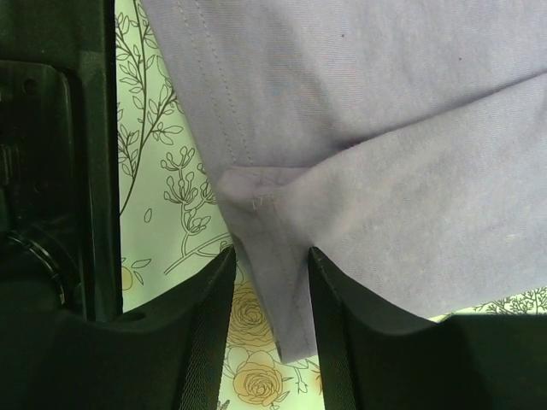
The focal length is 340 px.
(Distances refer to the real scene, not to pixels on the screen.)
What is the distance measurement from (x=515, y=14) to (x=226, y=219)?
5.30 inches

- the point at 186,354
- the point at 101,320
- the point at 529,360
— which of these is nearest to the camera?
the point at 529,360

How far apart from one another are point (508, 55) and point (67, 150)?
0.588 ft

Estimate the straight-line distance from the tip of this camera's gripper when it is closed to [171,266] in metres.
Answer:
0.05

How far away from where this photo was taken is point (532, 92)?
0.420 feet

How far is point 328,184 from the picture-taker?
13.8 centimetres

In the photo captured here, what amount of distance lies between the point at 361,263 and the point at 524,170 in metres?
0.08

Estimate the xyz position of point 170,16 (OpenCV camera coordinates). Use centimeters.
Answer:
(-3.9, -7.2, 12.5)

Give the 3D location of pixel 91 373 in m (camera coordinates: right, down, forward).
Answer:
(-0.021, 0.019, 0.039)

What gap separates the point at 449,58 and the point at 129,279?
16.7 cm

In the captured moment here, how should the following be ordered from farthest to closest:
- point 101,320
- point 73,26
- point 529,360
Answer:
point 101,320, point 73,26, point 529,360

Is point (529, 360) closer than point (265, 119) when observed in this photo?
Yes

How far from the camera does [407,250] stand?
0.485 ft

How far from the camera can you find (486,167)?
0.452 ft

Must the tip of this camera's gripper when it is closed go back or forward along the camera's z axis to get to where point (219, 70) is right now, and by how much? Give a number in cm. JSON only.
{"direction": "back", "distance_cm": 1.9}

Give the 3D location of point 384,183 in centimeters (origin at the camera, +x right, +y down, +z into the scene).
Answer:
(4.6, -1.1, 14.0)

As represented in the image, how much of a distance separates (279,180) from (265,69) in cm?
4.4

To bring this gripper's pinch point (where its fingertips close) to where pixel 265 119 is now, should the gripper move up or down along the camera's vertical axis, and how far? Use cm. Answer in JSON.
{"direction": "up", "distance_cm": 5.5}

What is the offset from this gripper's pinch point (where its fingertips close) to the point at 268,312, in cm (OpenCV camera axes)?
(-0.1, 2.8, 0.3)

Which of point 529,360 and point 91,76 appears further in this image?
point 91,76

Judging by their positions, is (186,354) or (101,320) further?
(101,320)

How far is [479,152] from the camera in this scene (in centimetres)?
13.6

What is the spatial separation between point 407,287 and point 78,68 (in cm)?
16.8

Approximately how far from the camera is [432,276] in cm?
15.0

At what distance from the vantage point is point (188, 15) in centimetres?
12.5

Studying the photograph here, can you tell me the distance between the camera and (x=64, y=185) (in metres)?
0.14

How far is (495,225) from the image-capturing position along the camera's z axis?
0.14 metres
